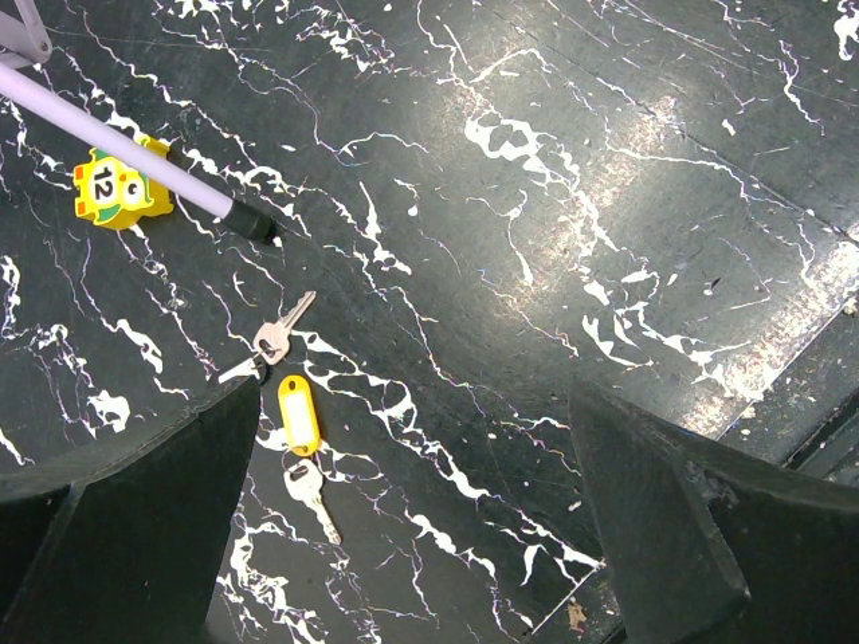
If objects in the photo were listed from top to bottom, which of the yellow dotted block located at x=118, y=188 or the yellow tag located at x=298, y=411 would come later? The yellow tag.
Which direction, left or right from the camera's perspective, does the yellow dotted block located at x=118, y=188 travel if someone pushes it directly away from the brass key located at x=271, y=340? Left.
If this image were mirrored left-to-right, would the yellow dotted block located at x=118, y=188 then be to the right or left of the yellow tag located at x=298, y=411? Right.
